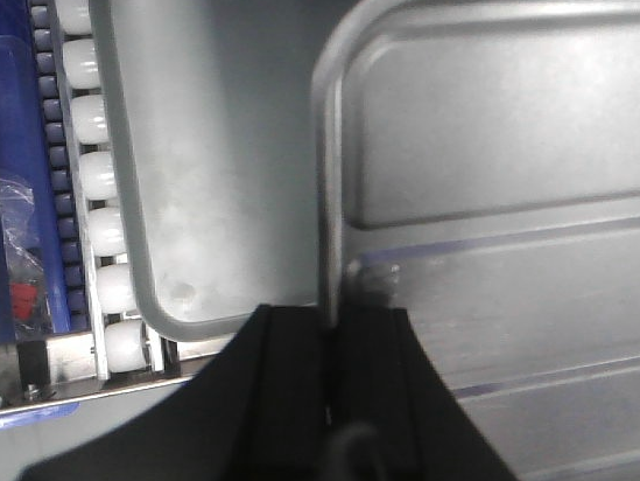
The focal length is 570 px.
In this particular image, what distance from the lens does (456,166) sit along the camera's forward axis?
4.85 inches

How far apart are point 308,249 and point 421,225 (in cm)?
21.9

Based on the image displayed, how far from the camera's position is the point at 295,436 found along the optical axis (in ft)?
0.270

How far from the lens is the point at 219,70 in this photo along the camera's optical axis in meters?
0.355

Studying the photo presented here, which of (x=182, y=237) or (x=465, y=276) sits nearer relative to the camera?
(x=465, y=276)

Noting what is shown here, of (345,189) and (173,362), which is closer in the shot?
(345,189)

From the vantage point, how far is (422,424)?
0.080 meters

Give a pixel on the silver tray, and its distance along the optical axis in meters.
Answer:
[519,202], 0.130 meters

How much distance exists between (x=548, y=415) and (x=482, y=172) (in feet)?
0.253

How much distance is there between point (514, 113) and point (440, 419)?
69mm

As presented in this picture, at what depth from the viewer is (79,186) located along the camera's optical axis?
0.358 metres

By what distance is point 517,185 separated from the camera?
12.8 centimetres

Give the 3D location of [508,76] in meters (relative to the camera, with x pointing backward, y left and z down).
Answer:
(-0.118, -0.039, -0.034)

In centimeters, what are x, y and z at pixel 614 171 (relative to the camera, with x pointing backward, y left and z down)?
(-13.2, -6.7, -1.6)

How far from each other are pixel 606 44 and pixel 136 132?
0.947 ft

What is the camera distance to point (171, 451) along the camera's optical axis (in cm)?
6.8

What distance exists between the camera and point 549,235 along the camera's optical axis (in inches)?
5.33
